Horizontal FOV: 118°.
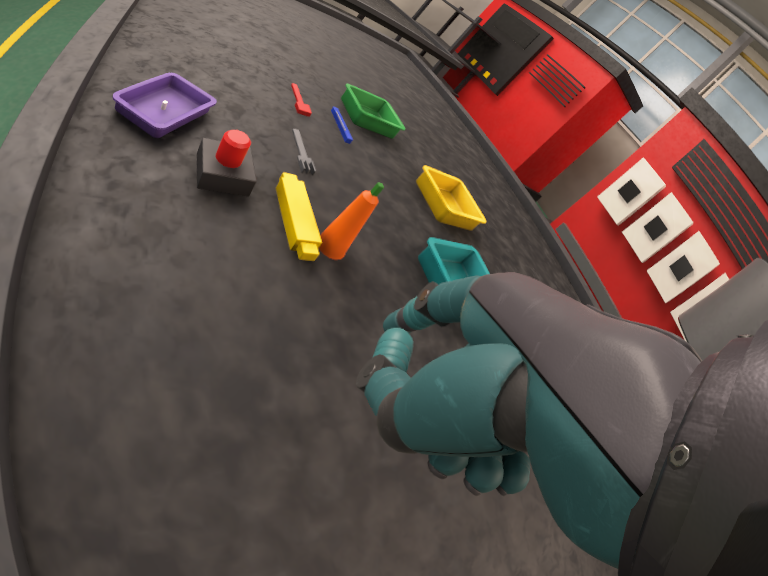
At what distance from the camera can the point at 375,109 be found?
3.577 feet

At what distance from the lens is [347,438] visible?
17.07 inches

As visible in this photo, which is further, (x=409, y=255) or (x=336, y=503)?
(x=409, y=255)

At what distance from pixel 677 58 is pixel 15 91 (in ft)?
22.926

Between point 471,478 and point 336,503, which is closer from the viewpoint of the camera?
point 471,478

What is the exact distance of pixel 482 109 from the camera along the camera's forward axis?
400.6cm

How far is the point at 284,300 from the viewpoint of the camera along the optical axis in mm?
497

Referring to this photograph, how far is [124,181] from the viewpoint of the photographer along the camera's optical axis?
427mm

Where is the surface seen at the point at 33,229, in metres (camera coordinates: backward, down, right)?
(-0.306, -0.071, -0.426)

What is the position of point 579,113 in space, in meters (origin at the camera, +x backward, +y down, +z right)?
(-3.137, -1.773, 1.987)

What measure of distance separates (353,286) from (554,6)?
230.36 inches

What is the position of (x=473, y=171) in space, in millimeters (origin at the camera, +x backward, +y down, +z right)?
(-1335, -441, 339)

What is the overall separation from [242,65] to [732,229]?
318.6cm

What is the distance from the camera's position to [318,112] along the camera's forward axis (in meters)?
0.875

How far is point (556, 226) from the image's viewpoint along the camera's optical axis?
3190 millimetres

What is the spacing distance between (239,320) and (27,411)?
27.7 cm

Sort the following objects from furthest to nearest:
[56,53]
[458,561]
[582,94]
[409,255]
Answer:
[582,94]
[56,53]
[409,255]
[458,561]

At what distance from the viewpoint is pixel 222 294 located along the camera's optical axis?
1.448 feet

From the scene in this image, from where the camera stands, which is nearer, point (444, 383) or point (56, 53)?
point (444, 383)

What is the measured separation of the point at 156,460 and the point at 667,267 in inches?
123.64

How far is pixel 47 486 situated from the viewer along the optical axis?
20.2 centimetres

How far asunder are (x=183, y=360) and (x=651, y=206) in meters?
3.331

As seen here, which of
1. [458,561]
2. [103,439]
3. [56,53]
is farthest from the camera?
[56,53]
